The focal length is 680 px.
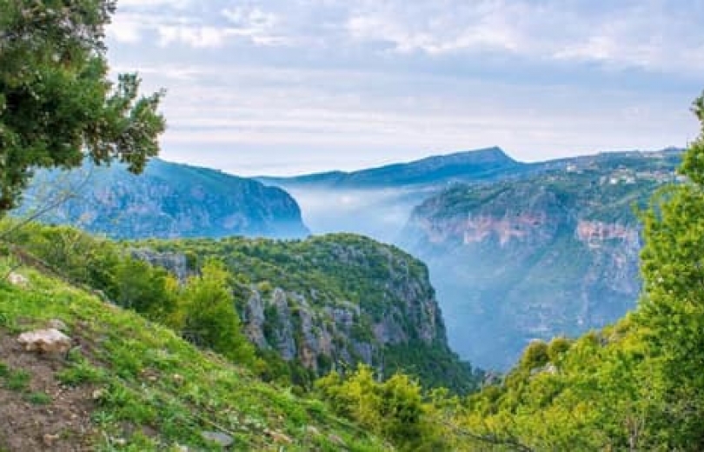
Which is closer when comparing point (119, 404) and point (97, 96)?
point (97, 96)

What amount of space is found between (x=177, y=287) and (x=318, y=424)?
1628 inches

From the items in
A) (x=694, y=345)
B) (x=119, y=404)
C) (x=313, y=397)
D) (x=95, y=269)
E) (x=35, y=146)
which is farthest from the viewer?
(x=95, y=269)

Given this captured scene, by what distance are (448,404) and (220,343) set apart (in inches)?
599

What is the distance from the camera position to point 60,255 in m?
38.3

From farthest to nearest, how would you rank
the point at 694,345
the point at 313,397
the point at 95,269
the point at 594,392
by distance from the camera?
the point at 95,269, the point at 313,397, the point at 594,392, the point at 694,345

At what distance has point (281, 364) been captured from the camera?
76.6m

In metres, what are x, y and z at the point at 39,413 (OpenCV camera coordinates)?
(-5.25, 3.15, 11.35)

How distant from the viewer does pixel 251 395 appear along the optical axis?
17281 mm

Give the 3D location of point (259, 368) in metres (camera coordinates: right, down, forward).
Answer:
(-7.02, 10.77, 51.19)

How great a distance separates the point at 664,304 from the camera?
57.9 ft

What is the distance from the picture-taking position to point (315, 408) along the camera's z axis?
1909cm

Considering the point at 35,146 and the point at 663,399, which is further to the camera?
the point at 663,399

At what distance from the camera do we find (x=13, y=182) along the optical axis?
8.70 meters

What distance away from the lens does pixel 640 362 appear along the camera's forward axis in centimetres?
1945

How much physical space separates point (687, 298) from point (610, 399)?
3688 mm

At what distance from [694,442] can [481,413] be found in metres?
42.2

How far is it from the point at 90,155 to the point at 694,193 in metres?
15.9

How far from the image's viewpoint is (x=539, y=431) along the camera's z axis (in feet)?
74.1

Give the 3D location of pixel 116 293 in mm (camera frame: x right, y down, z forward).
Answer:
(-16016, 4589, 46000)

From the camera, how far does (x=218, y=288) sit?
4678 cm

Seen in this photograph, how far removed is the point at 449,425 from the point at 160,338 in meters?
8.64
